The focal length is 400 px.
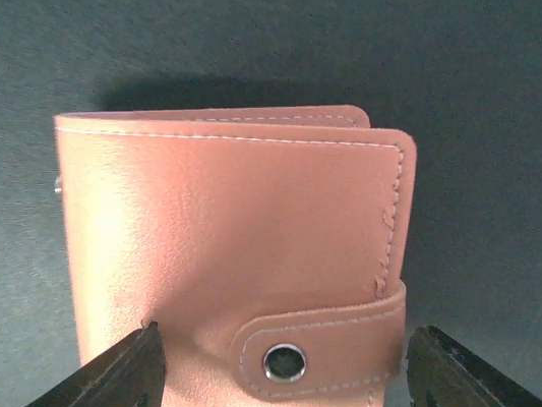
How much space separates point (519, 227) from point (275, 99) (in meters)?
0.075

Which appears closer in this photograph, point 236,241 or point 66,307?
point 236,241

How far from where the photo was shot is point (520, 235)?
0.107 meters

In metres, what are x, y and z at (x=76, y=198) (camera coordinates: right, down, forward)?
(-0.043, -0.001, 0.088)

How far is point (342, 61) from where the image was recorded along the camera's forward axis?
0.326 ft

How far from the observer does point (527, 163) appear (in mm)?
104

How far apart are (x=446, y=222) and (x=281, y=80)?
2.28 inches

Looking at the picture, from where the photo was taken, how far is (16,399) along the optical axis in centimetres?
11.9

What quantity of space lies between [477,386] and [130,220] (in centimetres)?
7.4

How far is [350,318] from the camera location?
3.43 inches

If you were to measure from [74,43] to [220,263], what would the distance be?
0.066m

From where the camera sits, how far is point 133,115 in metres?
0.086

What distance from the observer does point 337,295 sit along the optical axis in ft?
0.288

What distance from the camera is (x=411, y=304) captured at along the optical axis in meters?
0.112

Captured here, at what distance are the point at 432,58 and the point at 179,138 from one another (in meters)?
0.066

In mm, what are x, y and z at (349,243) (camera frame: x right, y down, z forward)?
(17, 9, 86)

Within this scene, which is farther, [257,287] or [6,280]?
[6,280]

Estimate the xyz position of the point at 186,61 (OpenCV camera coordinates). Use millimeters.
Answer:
(-21, -35, 100)

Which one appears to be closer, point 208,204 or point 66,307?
point 208,204

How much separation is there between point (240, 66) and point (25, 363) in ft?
0.347

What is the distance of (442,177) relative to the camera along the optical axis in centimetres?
10.5
